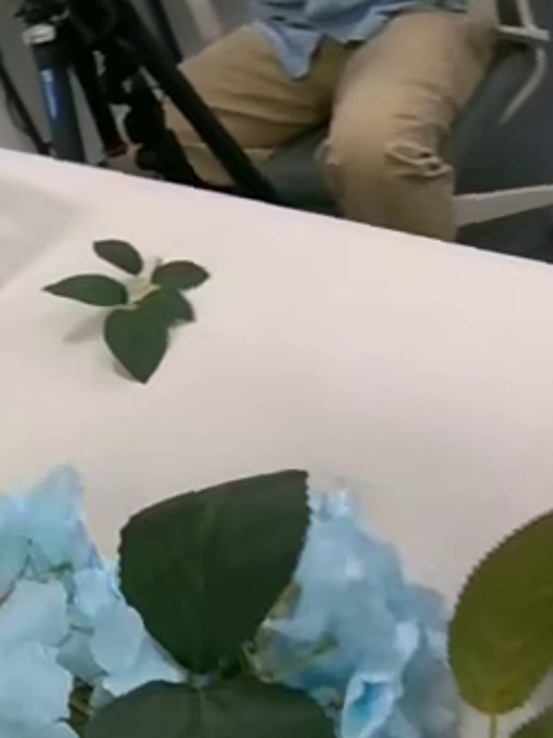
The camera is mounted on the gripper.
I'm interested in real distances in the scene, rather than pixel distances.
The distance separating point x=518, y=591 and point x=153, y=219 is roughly 54 cm.
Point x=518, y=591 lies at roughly 29 cm from the camera.
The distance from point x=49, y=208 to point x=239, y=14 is 98 cm.
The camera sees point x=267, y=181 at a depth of 147 cm.
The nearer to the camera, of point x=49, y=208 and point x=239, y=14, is point x=49, y=208.
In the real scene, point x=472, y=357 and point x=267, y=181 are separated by 103 cm, point to point.
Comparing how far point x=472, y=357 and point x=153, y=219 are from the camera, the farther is point x=153, y=219.
